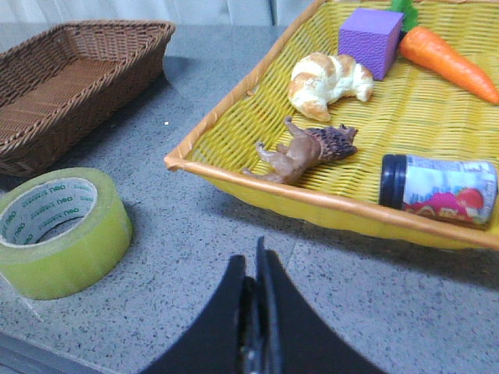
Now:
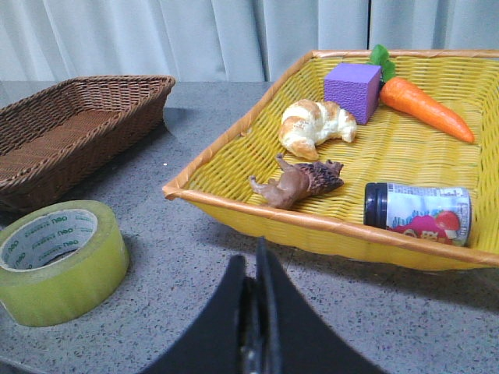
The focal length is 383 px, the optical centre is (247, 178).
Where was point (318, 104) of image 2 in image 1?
[332, 58]
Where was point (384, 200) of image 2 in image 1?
[403, 175]
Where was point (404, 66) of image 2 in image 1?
[428, 13]
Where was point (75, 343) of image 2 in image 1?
[80, 317]
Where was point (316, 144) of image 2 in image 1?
[329, 103]
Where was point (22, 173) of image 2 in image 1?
[15, 137]
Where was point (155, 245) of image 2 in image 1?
[159, 214]
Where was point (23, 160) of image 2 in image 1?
[17, 116]
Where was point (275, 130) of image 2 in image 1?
[284, 87]
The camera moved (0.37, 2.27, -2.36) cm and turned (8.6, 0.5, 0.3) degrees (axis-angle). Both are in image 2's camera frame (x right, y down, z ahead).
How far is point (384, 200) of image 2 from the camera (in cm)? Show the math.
Same point in image 1: (403, 175)
Lens distortion: small
Corrected for the turn = (403, 175) rotated by (-8.6, -0.5, -0.3) degrees = (401, 232)
Shift in y = 232 - 200 = 32 px
Pixels from centre = 232 - 178 = 54 px
Depth = (focal length * move down - pixels from centre * move ahead) / shift = (383 * 2.27 - 54 * (-2.36)) / 32 = (869.41 - (-127.44)) / 32 = 996.85 / 32 = 31.2 cm
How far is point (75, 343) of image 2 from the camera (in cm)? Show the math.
Same point in image 1: (80, 317)
Lens distortion: small
Corrected for the turn = (80, 317) rotated by (-8.6, -0.5, -0.3) degrees = (65, 388)
Shift in y = 388 - 343 = 45 px
Pixels from centre = 388 - 178 = 210 px
Depth = (focal length * move down - pixels from centre * move ahead) / shift = (383 * 2.27 - 210 * (-2.36)) / 45 = (869.41 - (-495.6)) / 45 = 1365.01 / 45 = 30.3 cm
